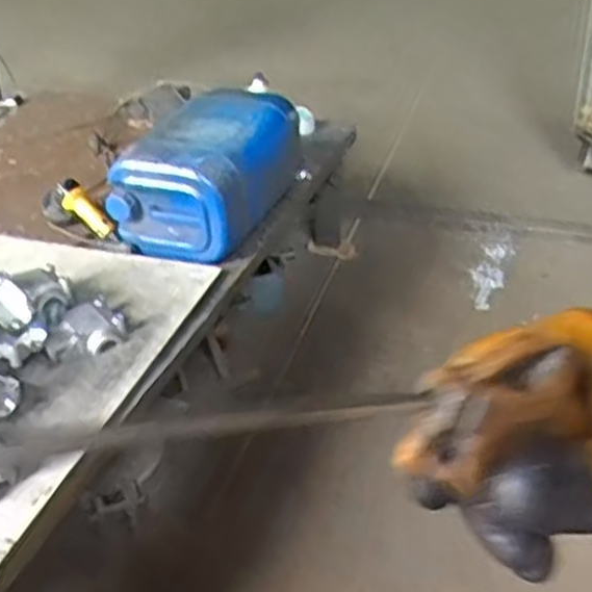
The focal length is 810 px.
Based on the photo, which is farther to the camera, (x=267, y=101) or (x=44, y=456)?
(x=267, y=101)

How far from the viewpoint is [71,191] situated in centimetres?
185.3

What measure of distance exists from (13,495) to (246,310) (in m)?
0.94

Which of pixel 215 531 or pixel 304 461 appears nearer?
pixel 215 531

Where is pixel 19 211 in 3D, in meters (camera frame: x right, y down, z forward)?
(-0.656, -0.200, 1.932)

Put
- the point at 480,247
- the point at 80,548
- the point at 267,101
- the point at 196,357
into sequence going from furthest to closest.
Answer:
the point at 480,247, the point at 196,357, the point at 267,101, the point at 80,548

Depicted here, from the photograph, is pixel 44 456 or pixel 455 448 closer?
pixel 455 448

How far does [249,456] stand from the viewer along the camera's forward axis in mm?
1885

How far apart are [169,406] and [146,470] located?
153mm

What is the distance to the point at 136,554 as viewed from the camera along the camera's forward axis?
1.70 meters

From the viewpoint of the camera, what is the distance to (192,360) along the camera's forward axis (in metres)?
2.10

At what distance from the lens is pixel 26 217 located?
1907 millimetres

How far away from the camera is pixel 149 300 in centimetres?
163.5

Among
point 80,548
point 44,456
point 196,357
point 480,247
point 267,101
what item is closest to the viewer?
point 44,456

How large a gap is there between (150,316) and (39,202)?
1.806 feet

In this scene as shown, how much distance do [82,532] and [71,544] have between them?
0.04 meters

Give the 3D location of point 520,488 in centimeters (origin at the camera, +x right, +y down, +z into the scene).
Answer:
(6.8, 5.8, 24.3)

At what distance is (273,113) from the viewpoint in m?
1.86

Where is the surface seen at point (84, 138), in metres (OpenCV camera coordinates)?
(-0.593, -0.441, 2.285)

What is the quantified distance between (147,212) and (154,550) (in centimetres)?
72.0

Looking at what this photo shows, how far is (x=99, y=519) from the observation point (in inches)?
66.57

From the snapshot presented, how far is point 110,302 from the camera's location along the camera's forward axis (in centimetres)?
163.1

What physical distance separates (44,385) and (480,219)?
1743mm
